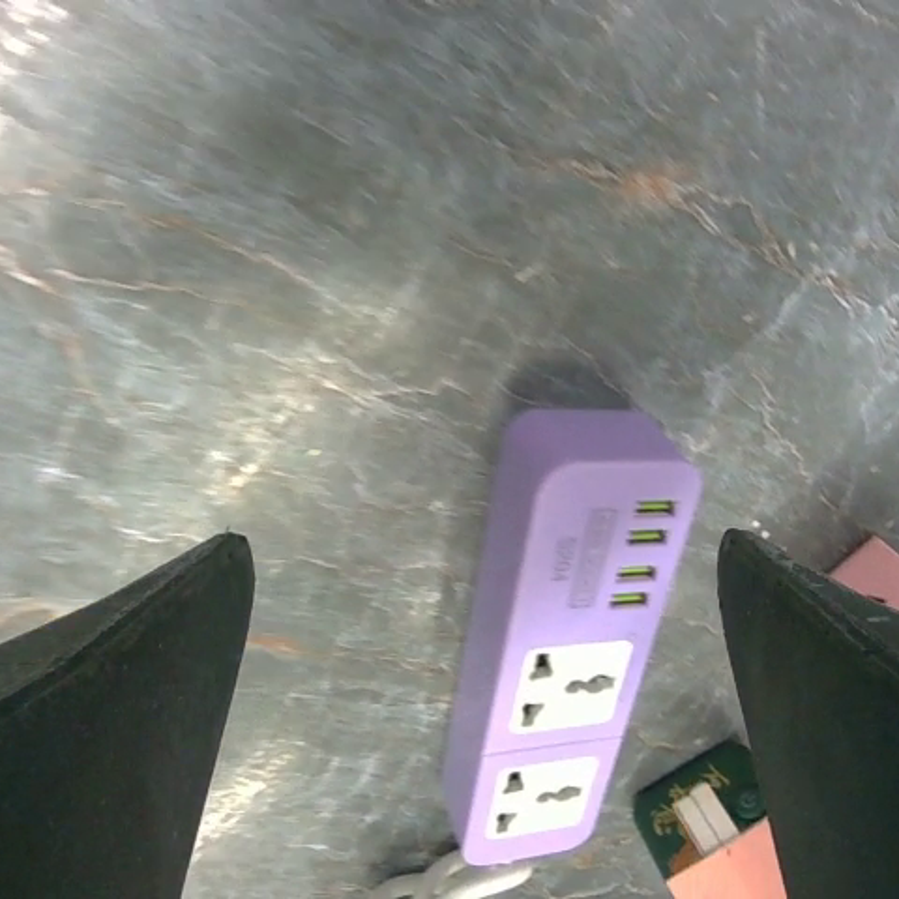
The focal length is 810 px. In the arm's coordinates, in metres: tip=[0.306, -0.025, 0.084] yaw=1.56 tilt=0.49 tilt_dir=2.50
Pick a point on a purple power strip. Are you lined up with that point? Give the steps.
Purple power strip: pixel (598, 482)
Spot straight below the gripper: (396, 390)
Offset right in the picture ≈ 0.046 m
Offset up in the picture ≈ -0.020 m
Picture right, in the arm's axes = (cos(yaw), sin(yaw)) = (cos(1.56), sin(1.56)) = (0.011, 1.000)
Picture up, in the arm's axes = (-sin(yaw), cos(yaw)) = (-1.000, 0.011)
Move = offset right × picture right + offset up × picture up = 0.046 × (0.011, 1.000) + (-0.020) × (-1.000, 0.011) = (0.021, 0.046) m
Target = tip + move = (0.306, -0.025) + (0.021, 0.046) = (0.327, 0.021) m
Distance to move = √(0.021² + 0.046²) = 0.051 m
Lined up (within 0.02 m)? 0.051 ≥ 0.02, so no
